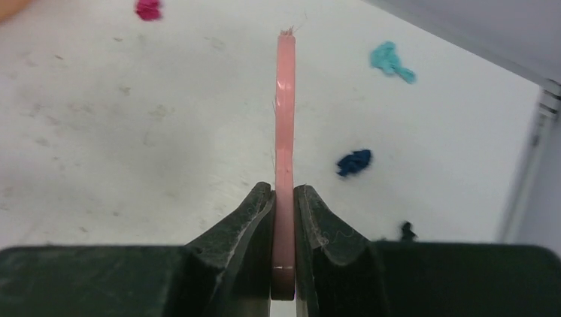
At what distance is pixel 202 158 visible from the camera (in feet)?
1.563

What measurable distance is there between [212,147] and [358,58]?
0.276m

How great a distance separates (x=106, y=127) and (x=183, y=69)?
0.473ft

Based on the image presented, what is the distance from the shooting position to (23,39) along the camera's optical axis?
524mm

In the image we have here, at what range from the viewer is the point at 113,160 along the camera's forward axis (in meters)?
0.472

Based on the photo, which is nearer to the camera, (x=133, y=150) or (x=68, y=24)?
(x=133, y=150)

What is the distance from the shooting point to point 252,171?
47.3 cm

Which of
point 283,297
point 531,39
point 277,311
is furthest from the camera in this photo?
point 531,39

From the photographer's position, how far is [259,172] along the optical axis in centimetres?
47.3

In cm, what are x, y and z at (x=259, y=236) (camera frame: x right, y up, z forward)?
(-0.6, -2.1, 9.0)

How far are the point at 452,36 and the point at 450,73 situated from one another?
0.246 ft

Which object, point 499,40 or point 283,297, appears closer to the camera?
point 283,297

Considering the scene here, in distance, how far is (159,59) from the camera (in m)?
0.520

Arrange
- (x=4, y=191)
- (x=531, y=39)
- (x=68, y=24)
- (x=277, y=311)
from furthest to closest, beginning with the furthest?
(x=68, y=24) > (x=531, y=39) > (x=4, y=191) > (x=277, y=311)

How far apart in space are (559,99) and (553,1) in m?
0.189

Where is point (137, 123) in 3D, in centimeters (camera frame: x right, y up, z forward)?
(-21.2, 5.2, 48.9)

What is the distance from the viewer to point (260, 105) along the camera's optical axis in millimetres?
502

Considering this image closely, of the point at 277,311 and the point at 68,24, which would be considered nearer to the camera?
the point at 277,311

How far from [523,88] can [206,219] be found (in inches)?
21.61

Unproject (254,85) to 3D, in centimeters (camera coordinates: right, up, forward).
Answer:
(-4.0, 11.5, 51.1)

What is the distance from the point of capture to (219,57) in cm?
52.3

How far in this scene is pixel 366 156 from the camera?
46.7 centimetres

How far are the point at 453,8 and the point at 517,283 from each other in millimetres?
608
